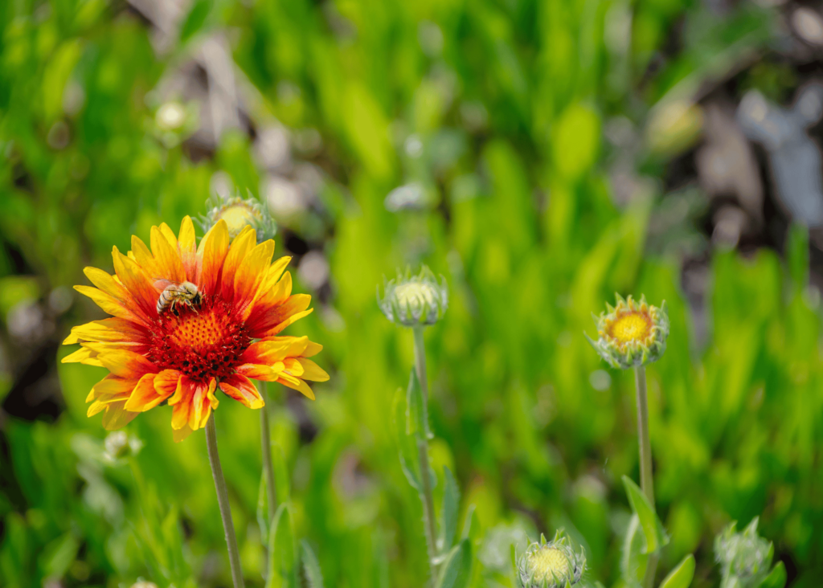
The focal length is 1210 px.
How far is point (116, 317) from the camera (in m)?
0.317
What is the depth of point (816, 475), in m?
0.437
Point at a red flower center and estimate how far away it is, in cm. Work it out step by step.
Pixel: (199, 340)
Endpoints: (149, 345), (250, 337)
Span in pixels = √((250 − 149)² + (345 − 337)²) = 101 px
True span ≈ 2.6 cm
Depth = focal length × true span ÷ span in pixels = 1210 × 2.6 ÷ 101 = 31.1 cm
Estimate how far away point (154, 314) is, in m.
0.322
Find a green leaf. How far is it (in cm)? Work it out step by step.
Pixel: (405, 442)
Endpoints: (398, 388), (417, 491)
Span in pixels = √((417 − 398)² + (491 − 388)²) = 105 px
True span ≈ 2.9 cm
Depth = focal length × true span ÷ span in pixels = 1210 × 2.9 ÷ 105 = 33.4 cm
